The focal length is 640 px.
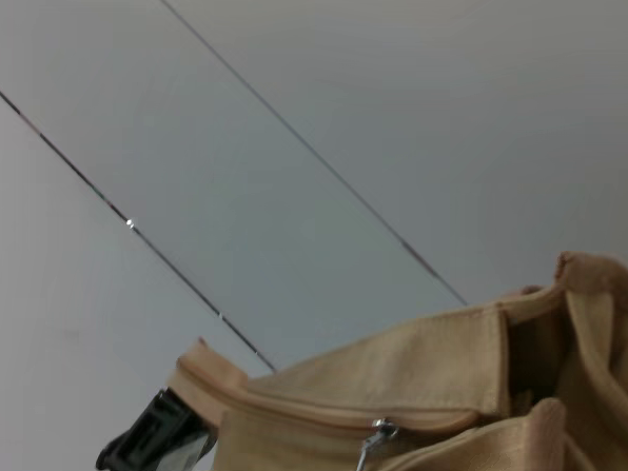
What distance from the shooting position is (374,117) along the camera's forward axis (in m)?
0.57

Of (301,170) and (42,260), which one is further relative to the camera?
(42,260)

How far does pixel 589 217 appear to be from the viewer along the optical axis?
0.50m

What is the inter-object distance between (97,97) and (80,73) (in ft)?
0.11

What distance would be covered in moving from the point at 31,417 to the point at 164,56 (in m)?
0.47

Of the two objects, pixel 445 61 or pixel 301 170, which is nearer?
pixel 445 61

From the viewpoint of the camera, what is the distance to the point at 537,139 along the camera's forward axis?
1.604ft

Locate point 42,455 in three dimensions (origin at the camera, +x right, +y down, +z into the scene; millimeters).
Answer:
(-331, 269, 790)

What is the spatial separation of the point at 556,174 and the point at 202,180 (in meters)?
0.44

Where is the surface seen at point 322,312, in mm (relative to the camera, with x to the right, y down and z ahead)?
(11, 95, 788)

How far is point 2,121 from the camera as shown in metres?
0.95

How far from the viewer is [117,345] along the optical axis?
0.88m

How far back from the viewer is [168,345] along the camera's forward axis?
902mm

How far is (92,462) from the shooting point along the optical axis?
0.81 metres

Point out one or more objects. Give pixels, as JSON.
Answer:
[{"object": "bag", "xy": [451, 392]}]

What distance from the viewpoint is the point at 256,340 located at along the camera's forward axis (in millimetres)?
928

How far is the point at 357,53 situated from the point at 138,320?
1.746ft

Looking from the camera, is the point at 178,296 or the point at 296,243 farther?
the point at 178,296
